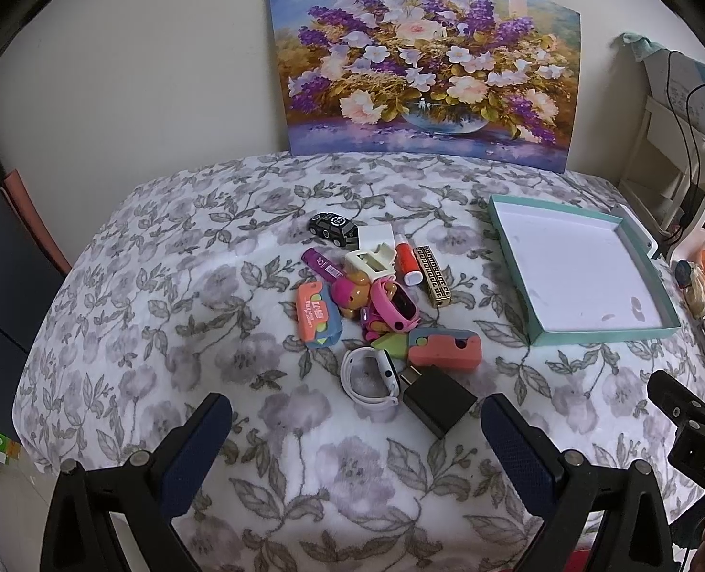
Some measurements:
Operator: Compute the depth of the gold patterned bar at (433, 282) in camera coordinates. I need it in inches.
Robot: 12.1in
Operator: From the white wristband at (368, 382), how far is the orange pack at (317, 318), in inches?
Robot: 3.1in
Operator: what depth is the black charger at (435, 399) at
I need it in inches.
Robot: 8.6in
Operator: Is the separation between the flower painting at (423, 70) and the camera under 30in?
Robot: yes
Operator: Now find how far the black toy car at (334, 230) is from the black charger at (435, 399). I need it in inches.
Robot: 9.3in
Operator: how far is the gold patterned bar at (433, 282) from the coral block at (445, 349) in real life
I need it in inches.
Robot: 3.2in
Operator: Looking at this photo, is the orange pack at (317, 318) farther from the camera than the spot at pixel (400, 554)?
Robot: yes
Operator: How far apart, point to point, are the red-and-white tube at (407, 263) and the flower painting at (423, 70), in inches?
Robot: 15.5in
